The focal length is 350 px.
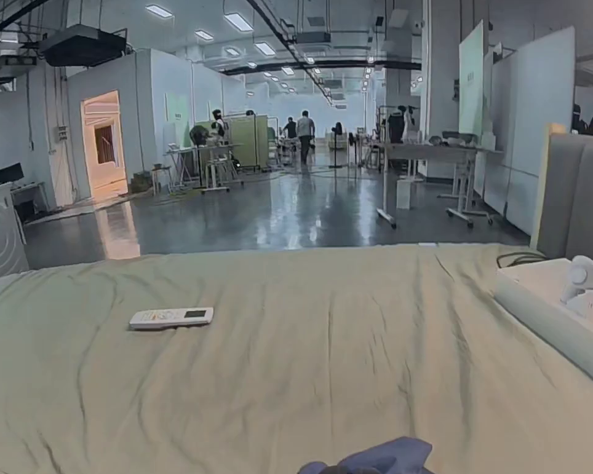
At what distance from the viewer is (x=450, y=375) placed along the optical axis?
402 mm

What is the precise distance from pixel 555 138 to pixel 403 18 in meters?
6.95

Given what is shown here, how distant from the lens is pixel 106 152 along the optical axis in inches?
271.18

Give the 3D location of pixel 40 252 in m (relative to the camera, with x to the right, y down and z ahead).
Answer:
(-3.231, -0.008, 3.741)

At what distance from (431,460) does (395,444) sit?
0.138 ft

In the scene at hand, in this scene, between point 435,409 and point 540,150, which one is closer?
point 435,409

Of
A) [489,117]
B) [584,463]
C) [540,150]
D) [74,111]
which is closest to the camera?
[584,463]

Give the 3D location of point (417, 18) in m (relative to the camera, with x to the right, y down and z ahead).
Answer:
(2.139, -4.487, 5.984)

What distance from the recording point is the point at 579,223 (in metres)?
0.66

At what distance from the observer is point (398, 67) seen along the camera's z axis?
6.41 meters

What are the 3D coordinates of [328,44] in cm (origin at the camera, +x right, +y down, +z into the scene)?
(51.4, -405.3, 674.4)

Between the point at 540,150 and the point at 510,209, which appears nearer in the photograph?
the point at 540,150

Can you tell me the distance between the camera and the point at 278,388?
0.41 meters

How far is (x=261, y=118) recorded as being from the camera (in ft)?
21.61

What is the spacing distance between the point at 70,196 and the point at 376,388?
26.818 ft

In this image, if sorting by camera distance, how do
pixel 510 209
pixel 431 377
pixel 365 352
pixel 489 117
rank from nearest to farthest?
pixel 431 377 < pixel 365 352 < pixel 510 209 < pixel 489 117

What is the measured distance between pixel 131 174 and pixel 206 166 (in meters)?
1.78

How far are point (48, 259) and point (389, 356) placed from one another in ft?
13.63

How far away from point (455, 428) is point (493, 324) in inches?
10.15

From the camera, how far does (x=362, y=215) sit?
3.59 meters

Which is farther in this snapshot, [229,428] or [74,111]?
[74,111]

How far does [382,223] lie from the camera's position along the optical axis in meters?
3.22

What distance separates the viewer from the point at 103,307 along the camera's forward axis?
2.307 feet
